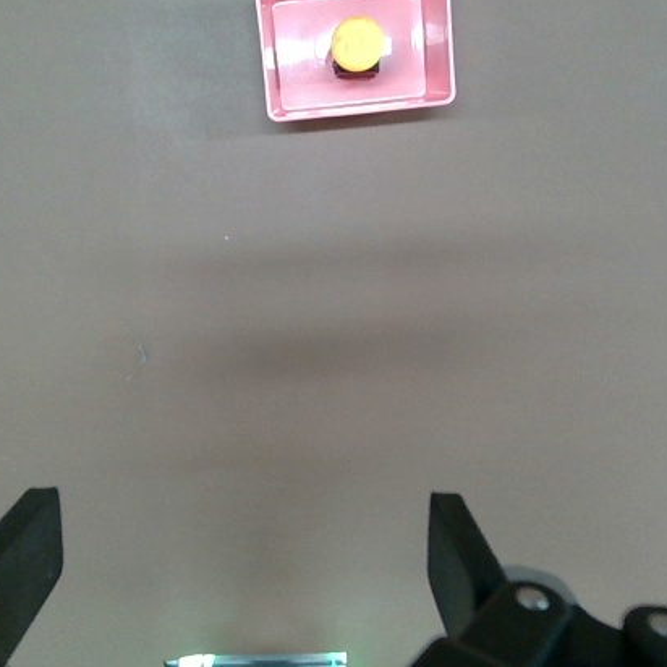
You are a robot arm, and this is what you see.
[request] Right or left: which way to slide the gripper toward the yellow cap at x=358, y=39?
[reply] Right
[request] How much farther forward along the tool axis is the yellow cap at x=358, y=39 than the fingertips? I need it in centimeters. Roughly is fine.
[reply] 32 centimeters
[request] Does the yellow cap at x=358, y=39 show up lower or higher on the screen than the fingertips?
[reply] Higher
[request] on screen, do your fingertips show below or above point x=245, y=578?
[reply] Above
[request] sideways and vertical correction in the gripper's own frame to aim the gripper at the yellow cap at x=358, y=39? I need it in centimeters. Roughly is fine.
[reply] 6 centimeters to the right; 20 centimeters up
